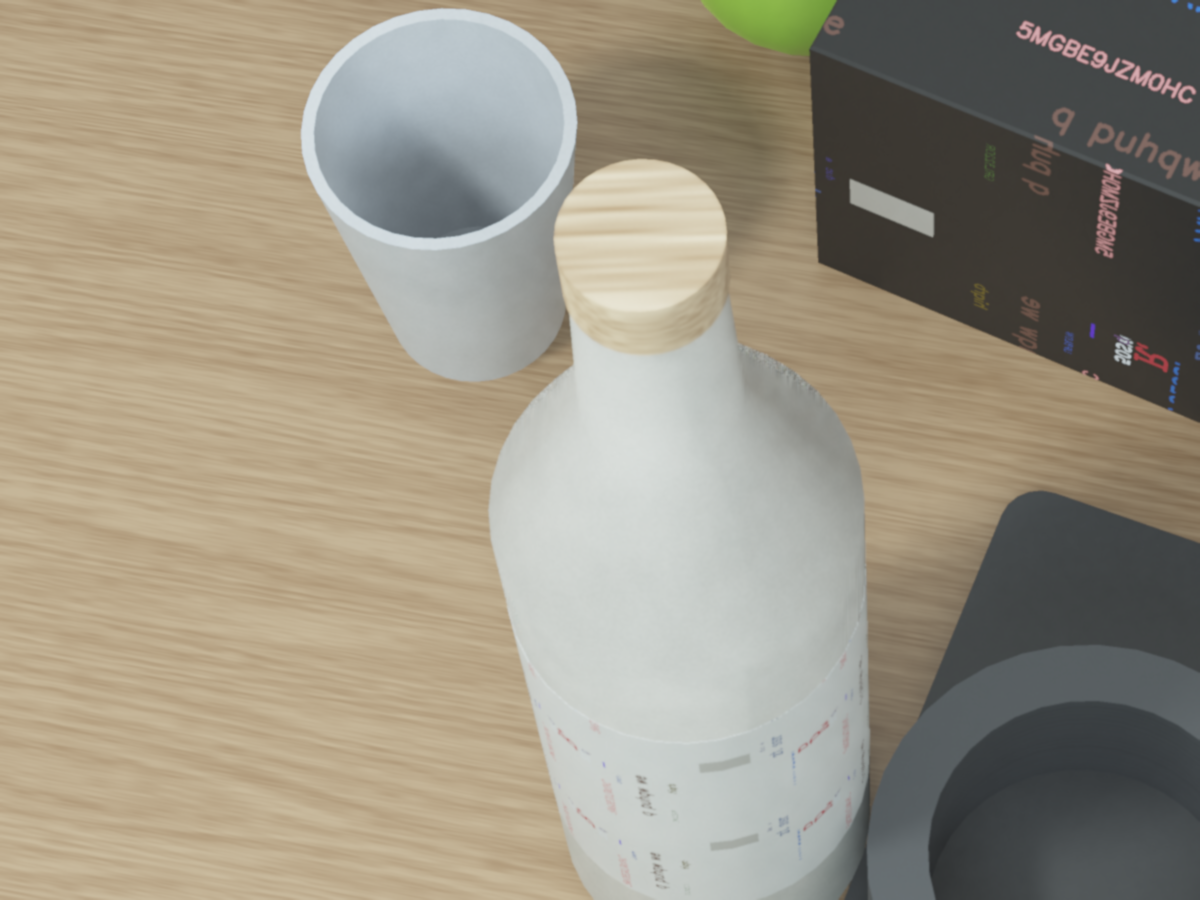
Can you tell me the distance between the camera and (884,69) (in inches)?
34.27

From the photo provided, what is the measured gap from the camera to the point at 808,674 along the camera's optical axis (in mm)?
752

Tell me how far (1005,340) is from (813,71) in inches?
4.42

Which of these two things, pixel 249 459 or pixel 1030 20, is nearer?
pixel 1030 20

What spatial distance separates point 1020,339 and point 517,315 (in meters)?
0.13

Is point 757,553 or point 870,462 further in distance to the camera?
point 870,462

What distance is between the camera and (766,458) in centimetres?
70.3

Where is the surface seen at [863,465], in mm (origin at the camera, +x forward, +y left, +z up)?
(949, -68, -4)

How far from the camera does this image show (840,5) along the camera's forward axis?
87.9cm

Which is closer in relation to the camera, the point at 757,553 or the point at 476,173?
the point at 757,553

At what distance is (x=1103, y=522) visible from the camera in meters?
0.94

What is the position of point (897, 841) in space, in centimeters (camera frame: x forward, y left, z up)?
(85.4, -6.9, -9.1)

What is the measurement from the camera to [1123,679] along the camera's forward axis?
86.7 centimetres

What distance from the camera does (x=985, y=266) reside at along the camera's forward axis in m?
0.93

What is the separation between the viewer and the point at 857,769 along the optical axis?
84.2 centimetres

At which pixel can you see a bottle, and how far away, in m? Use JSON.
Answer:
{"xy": [685, 572], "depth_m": 0.708}

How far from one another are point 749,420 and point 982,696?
19.3 cm

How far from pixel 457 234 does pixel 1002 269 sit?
0.15 meters
